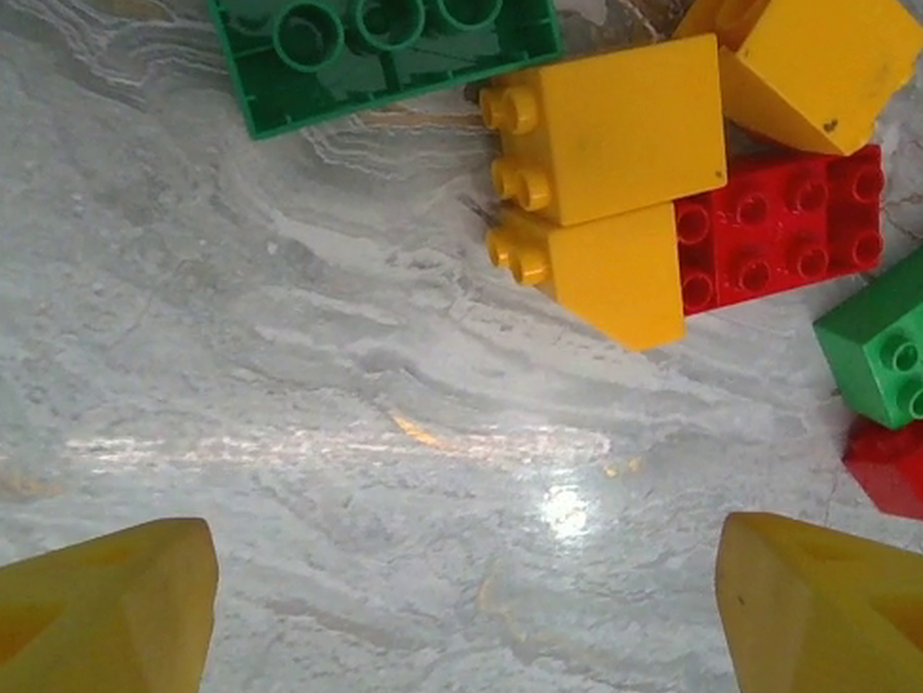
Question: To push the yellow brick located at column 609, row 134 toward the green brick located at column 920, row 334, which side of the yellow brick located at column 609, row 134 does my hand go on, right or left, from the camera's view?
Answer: Left

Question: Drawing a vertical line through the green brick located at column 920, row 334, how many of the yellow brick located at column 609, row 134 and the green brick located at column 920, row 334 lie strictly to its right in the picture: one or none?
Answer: None

